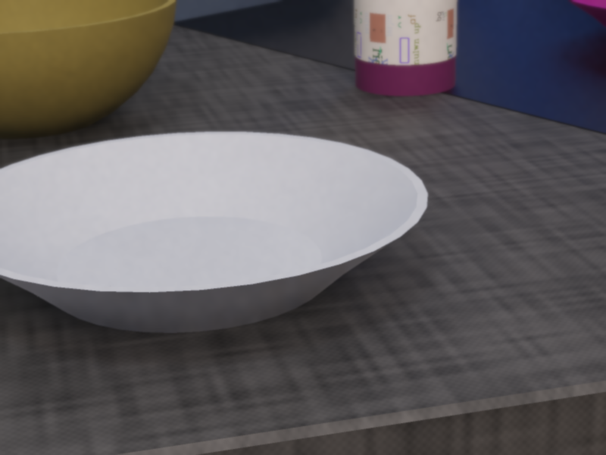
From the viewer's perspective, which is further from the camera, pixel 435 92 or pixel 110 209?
pixel 435 92

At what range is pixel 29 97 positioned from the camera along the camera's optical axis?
0.491 metres

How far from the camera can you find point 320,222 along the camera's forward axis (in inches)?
15.50

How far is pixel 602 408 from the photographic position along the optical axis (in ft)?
0.990

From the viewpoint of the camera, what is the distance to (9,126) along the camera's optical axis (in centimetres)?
50.7

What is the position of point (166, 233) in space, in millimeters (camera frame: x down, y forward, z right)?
(2, 397, -45)

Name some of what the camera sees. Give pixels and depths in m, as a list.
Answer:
- plate [198, 225]: 0.404 m

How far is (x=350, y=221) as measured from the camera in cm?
38.5

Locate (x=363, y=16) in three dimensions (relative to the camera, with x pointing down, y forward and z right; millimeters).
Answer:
(-100, 573, 29)

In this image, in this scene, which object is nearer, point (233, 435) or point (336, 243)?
point (233, 435)

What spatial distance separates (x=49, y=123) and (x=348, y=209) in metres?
0.175

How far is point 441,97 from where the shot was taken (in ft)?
1.882

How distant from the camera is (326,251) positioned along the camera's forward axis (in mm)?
376

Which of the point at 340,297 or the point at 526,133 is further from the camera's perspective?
the point at 526,133

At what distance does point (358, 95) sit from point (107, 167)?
193 millimetres

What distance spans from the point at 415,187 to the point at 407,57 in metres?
0.210

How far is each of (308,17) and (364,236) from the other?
1.411 feet

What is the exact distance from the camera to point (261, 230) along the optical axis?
398 mm
